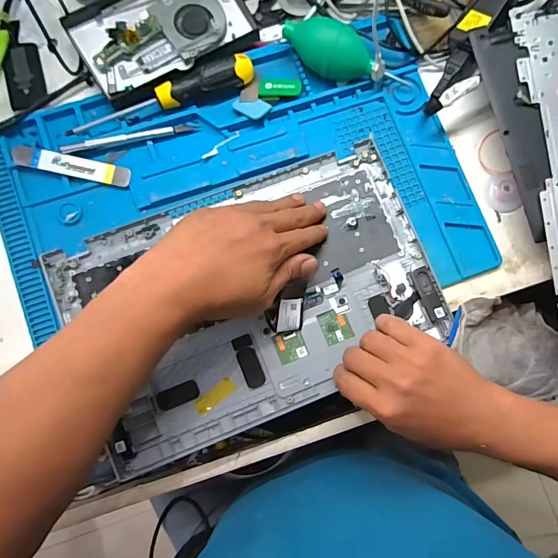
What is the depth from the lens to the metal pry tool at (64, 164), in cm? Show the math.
Opposite edges: (11, 153), (130, 179)
Physical size across the view ≈ 12.6 cm
Size in pixels = √((130 − 11)² + (179 − 153)²) = 122 px
Focal length ≈ 380 px
Distance = focal length × physical size / size in pixels = 380 × 12.6 / 122 = 39.2 cm
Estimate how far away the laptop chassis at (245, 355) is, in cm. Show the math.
Opposite edges: (61, 320), (400, 201)
Physical size across the view ≈ 36.6 cm
Size in pixels = √((400 − 61)² + (320 − 201)²) = 359 px
Distance = focal length × physical size / size in pixels = 380 × 36.6 / 359 = 38.7 cm
